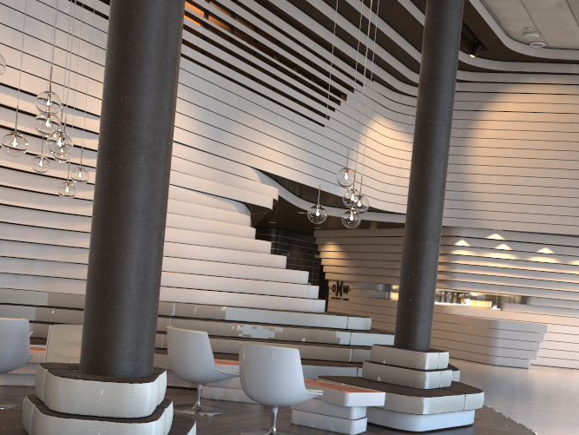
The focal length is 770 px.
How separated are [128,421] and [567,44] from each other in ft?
43.2

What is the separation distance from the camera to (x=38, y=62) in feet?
25.7

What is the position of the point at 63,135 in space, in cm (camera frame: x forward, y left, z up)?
(529, 152, 55)

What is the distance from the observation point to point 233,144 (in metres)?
10.8

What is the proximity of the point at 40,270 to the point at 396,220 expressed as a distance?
28.5ft

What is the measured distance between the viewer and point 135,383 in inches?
144

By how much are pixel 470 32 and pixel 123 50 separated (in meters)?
11.4

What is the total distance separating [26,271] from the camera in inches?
340

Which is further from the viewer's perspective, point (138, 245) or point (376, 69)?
point (376, 69)

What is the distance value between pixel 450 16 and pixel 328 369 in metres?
3.93

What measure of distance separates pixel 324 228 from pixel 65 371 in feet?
51.7

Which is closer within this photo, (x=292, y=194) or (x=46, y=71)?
(x=46, y=71)

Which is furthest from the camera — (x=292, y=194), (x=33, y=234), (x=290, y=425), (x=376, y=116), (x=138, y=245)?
(x=376, y=116)

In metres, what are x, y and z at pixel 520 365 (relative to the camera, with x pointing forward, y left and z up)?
(14.89, -4.59, -2.94)

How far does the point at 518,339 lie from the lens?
14.9m

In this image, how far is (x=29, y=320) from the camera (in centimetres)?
864

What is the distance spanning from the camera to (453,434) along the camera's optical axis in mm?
6912

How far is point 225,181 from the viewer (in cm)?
1068

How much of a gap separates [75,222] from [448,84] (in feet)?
14.2

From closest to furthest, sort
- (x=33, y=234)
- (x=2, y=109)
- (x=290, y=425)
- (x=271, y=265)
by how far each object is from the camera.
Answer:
(x=290, y=425), (x=2, y=109), (x=33, y=234), (x=271, y=265)

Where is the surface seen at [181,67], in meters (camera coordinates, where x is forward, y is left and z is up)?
(9.80, 1.33, 1.84)

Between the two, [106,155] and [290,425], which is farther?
[290,425]

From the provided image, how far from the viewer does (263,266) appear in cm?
1005
